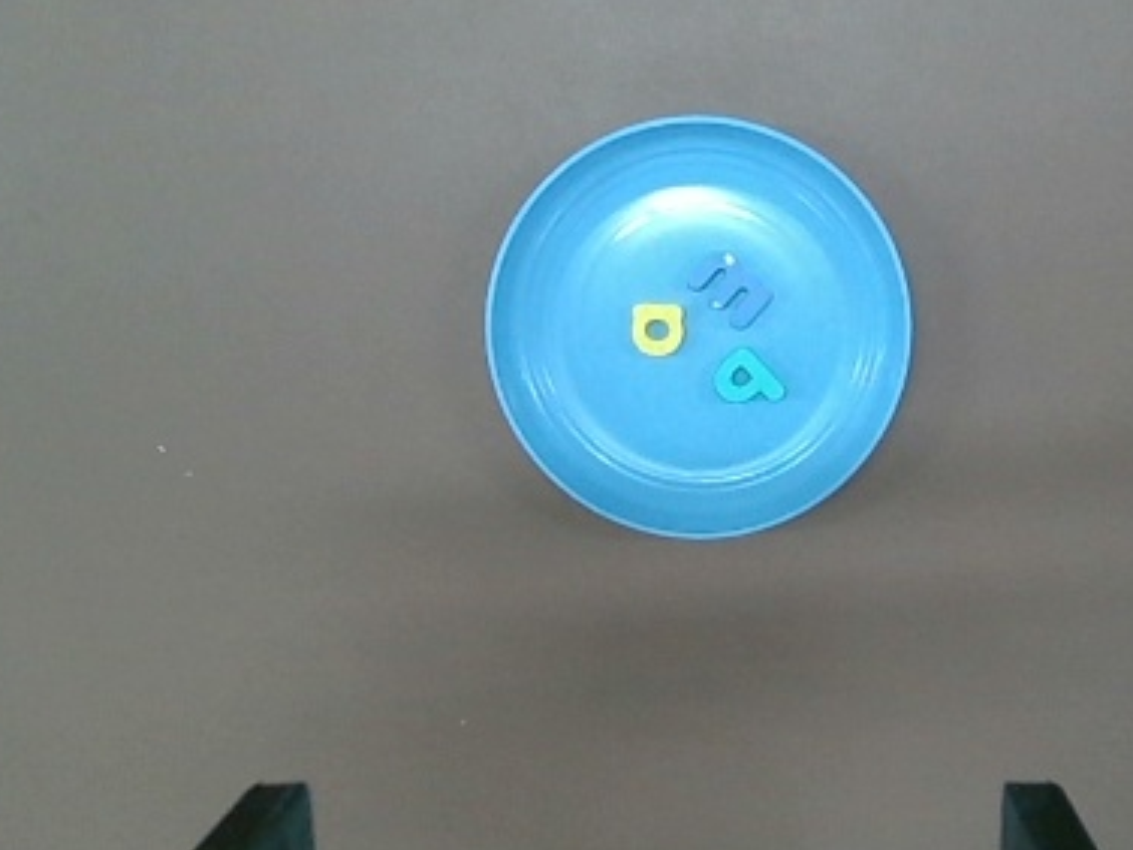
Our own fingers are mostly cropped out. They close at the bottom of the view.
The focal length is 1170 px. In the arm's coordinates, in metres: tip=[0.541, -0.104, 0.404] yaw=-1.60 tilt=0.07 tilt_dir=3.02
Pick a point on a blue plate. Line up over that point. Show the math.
Blue plate: at (697, 308)
Spot straight below the gripper: (720, 366)
Error right in the picture ~ -0.010 m
Error up in the picture ~ 0.028 m
Picture right, in the arm's axes = (cos(yaw), sin(yaw)) = (cos(-1.60), sin(-1.60)) = (-0.029, -1.000)
Picture up, in the arm's axes = (-sin(yaw), cos(yaw)) = (1.000, -0.029)
Move = error right * picture right + error up * picture up = -0.010 * (-0.029, -1.000) + 0.028 * (1.000, -0.029) = (0.028, 0.009) m
Target = tip + move = (0.541, -0.104) + (0.028, 0.009) = (0.569, -0.095) m
Length of the move = sqrt(0.028**2 + 0.009**2) = 0.029 m
Lined up to begin with (within 0.02 m)? 0.029 >= 0.02, so no
